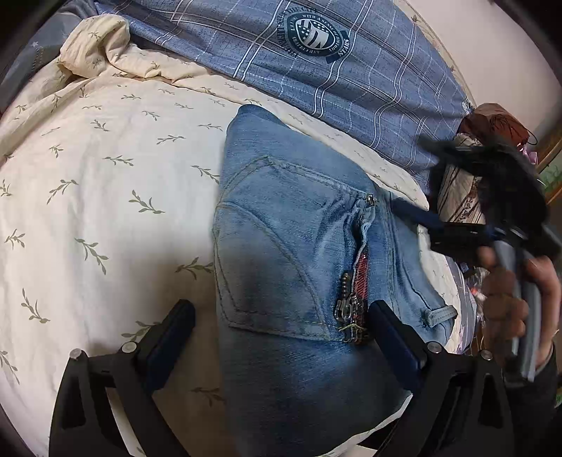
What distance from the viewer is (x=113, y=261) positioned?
99 mm

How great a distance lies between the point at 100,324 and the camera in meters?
0.081

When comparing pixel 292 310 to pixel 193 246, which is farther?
pixel 193 246

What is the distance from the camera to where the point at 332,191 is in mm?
144

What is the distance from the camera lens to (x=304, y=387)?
82 mm

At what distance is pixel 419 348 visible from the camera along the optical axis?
2.62 inches

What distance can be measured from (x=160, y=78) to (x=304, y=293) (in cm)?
33.9

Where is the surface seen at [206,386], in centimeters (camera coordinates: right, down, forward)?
(-4.1, 7.9, 9.6)

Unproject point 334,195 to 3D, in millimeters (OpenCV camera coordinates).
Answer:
(38, -32, 143)

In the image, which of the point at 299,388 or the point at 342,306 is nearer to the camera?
the point at 299,388

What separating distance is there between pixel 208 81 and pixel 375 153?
0.383 metres

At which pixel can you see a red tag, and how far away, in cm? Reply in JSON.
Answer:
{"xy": [361, 278], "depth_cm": 12.1}

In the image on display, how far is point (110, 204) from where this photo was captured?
110 millimetres

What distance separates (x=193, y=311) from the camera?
0.355 ft

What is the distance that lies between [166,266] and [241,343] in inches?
2.61

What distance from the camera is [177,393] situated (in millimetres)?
86

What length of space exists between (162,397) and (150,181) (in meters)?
0.141

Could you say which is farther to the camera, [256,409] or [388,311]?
[388,311]
